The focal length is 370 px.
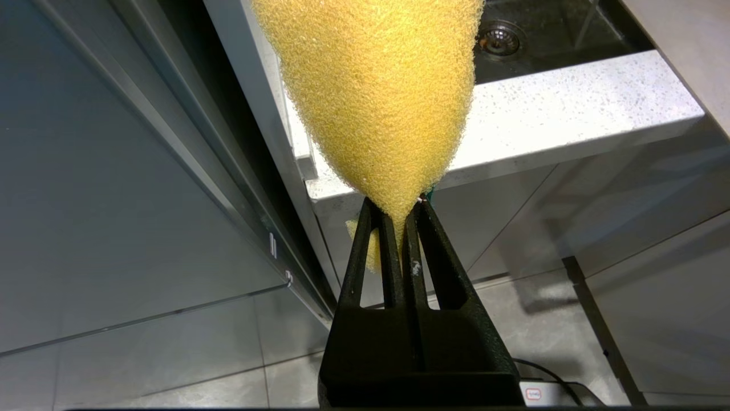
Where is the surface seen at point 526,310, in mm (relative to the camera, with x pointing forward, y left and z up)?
(1176, -509, -316)

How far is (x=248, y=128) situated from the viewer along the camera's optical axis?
30.0 centimetres

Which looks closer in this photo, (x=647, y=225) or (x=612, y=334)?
(x=647, y=225)

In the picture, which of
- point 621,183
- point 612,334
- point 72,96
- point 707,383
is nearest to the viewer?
point 72,96

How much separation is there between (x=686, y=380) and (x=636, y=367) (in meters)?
0.152

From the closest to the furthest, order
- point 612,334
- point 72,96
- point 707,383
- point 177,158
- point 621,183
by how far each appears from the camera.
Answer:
point 72,96 → point 177,158 → point 621,183 → point 707,383 → point 612,334

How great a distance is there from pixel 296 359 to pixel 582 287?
87.3 cm

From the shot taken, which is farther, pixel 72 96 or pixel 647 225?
pixel 647 225

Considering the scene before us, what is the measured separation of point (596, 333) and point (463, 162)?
1.026 meters

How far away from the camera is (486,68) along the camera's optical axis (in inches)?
28.46

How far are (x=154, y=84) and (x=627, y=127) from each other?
0.443m

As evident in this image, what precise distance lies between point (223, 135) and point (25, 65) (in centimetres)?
11.1

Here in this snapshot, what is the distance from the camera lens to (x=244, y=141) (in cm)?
29.5

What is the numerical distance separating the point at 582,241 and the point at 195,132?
969 millimetres

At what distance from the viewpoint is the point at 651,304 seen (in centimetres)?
86.2

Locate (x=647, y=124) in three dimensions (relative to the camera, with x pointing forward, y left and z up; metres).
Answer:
(0.398, -0.304, 0.093)

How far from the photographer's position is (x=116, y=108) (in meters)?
0.178

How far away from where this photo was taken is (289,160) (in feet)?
1.055

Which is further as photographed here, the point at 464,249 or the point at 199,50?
the point at 464,249

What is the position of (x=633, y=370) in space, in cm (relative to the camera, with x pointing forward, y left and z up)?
(99.2, -72.1, -43.1)

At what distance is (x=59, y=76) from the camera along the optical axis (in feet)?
0.514

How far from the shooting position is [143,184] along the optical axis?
0.750ft

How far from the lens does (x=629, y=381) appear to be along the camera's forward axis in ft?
3.346
